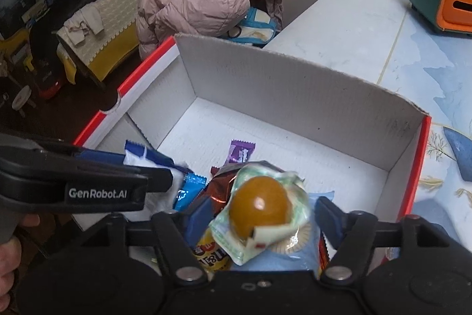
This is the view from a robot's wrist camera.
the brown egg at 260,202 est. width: 3.3cm.
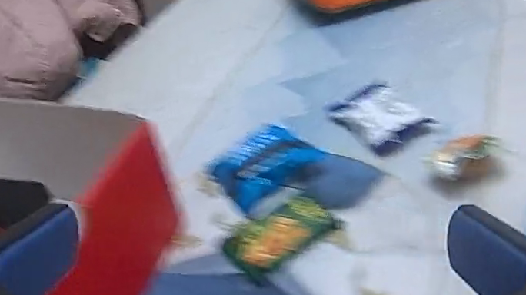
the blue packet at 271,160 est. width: 5.1cm.
